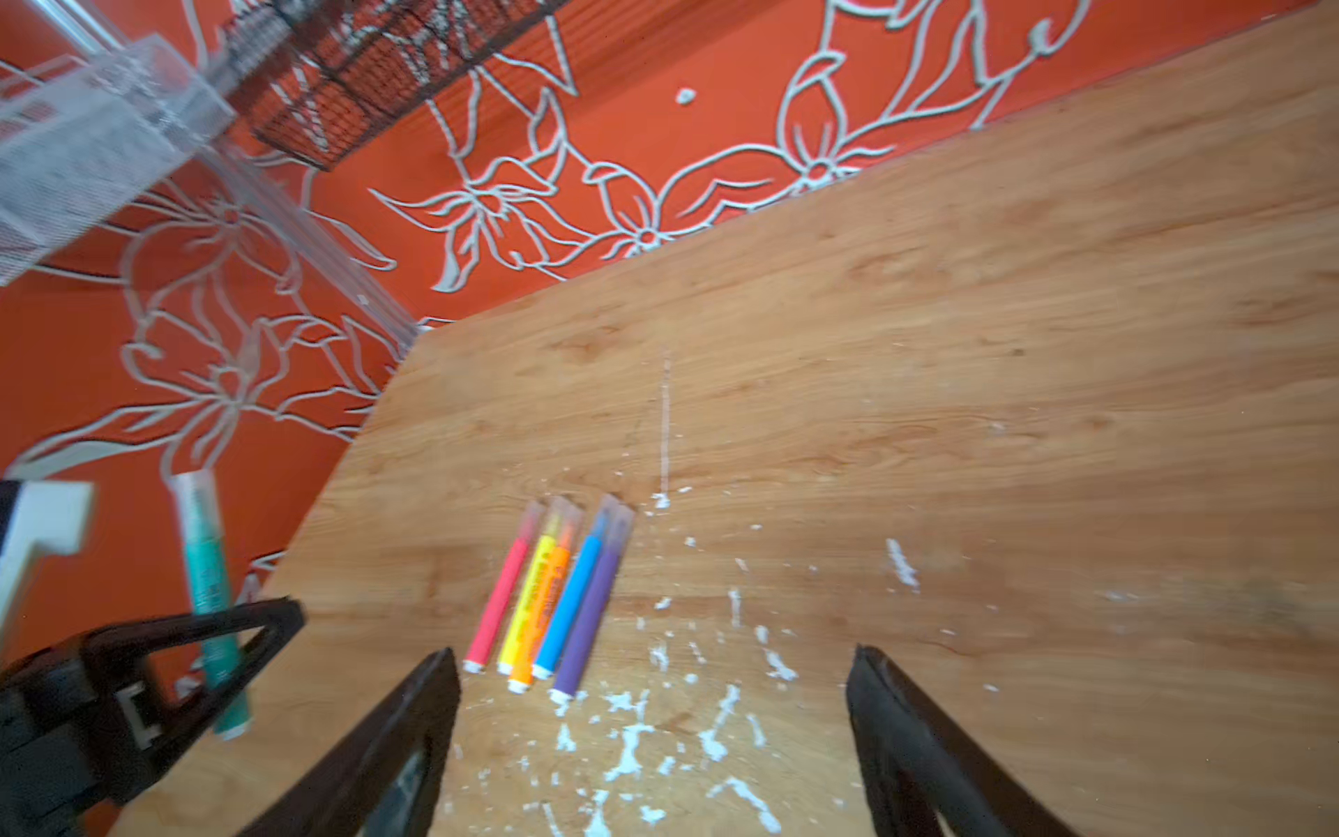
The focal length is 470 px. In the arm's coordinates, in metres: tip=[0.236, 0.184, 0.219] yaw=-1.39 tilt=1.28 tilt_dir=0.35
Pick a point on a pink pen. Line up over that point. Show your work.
Pink pen: at (476, 660)
Spot straight below the gripper: (859, 796)
Error right in the image ~ -0.257 m
Error up in the image ~ 0.093 m
Image right, in the arm's axes = (cos(yaw), sin(yaw)) = (cos(-1.39), sin(-1.39)) = (0.180, -0.984)
Image up, in the arm's axes = (-sin(yaw), cos(yaw)) = (0.984, 0.180)
Move = error right * image right + error up * image up = -0.257 * (0.180, -0.984) + 0.093 * (0.984, 0.180) = (0.045, 0.270) m
New position = tip + move = (0.236, 0.184) + (0.045, 0.270) = (0.281, 0.454) m
Distance to move = sqrt(0.045**2 + 0.270**2) = 0.274 m
Lined up before moving (within 0.02 m)? 0.274 >= 0.02, so no
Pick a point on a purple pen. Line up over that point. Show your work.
Purple pen: at (621, 521)
Spot straight below the gripper: (859, 796)
Error right in the image ~ -0.131 m
Error up in the image ~ 0.171 m
Image right, in the arm's axes = (cos(yaw), sin(yaw)) = (cos(-1.39), sin(-1.39)) = (0.180, -0.984)
Image up, in the arm's axes = (-sin(yaw), cos(yaw)) = (0.984, 0.180)
Move = error right * image right + error up * image up = -0.131 * (0.180, -0.984) + 0.171 * (0.984, 0.180) = (0.145, 0.160) m
New position = tip + move = (0.236, 0.184) + (0.145, 0.160) = (0.381, 0.344) m
Distance to move = sqrt(0.145**2 + 0.160**2) = 0.216 m
Lined up before moving (within 0.02 m)? 0.216 >= 0.02, so no
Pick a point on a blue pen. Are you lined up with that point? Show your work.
Blue pen: at (565, 614)
Spot straight below the gripper: (859, 796)
Error right in the image ~ -0.175 m
Error up in the image ~ 0.109 m
Image right, in the arm's axes = (cos(yaw), sin(yaw)) = (cos(-1.39), sin(-1.39)) = (0.180, -0.984)
Image up, in the arm's axes = (-sin(yaw), cos(yaw)) = (0.984, 0.180)
Move = error right * image right + error up * image up = -0.175 * (0.180, -0.984) + 0.109 * (0.984, 0.180) = (0.076, 0.192) m
New position = tip + move = (0.236, 0.184) + (0.076, 0.192) = (0.312, 0.376) m
Distance to move = sqrt(0.076**2 + 0.192**2) = 0.206 m
Lined up (within 0.02 m)? 0.206 >= 0.02, so no
